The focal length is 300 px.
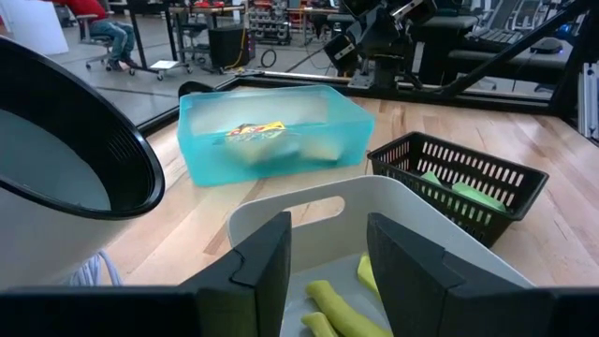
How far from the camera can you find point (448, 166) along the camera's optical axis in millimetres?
426

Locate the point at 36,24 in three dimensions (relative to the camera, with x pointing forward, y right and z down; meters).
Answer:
(3.395, -2.998, -1.656)

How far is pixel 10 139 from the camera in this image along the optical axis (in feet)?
0.584

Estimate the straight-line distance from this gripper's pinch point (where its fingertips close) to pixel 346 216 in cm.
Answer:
17.8

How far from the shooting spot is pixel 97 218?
0.137 metres

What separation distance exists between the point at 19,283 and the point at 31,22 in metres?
4.665

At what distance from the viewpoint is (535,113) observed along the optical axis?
67.3cm

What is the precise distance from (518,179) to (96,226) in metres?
0.430

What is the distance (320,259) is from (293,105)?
13.13 inches

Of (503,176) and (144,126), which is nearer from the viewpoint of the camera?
(503,176)

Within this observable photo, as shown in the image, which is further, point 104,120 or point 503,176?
point 503,176

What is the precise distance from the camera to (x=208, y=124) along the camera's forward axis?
0.524m

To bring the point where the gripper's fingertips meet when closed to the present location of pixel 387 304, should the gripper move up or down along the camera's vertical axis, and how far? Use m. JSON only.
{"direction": "down", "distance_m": 0.019}

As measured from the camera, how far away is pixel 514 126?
2.021ft

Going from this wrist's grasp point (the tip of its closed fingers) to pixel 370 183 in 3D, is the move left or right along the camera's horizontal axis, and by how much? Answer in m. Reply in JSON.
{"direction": "right", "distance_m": 0.052}

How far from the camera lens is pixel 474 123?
63.7cm

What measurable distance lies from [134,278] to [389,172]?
29.9 cm

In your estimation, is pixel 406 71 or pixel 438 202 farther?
pixel 406 71

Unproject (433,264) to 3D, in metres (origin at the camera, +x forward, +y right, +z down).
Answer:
(0.067, 0.029, 0.021)

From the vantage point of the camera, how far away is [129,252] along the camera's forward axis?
12.76 inches

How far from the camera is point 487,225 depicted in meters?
0.307

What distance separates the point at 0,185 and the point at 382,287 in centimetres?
13.7

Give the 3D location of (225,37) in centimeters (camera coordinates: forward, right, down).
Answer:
(335.3, -85.6, -148.3)

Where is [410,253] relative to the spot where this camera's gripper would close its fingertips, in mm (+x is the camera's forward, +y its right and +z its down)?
(-36, 16, 1)

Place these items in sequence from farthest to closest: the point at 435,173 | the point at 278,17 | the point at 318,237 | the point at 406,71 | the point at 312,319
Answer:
the point at 278,17 > the point at 406,71 > the point at 435,173 > the point at 318,237 > the point at 312,319

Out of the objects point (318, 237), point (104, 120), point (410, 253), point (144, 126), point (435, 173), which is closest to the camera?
point (410, 253)

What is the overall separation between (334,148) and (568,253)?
11.91 inches
